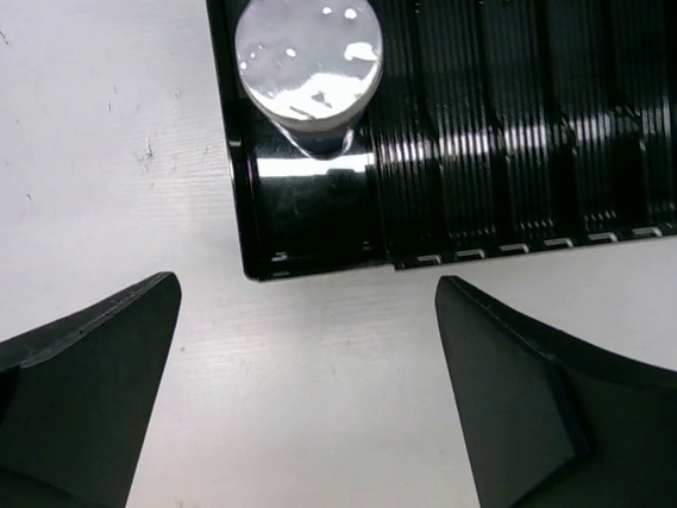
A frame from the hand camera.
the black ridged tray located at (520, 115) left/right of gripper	Right
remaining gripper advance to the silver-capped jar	2.9 inches
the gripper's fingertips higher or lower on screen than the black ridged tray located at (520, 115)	Lower
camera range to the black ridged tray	12.3 inches
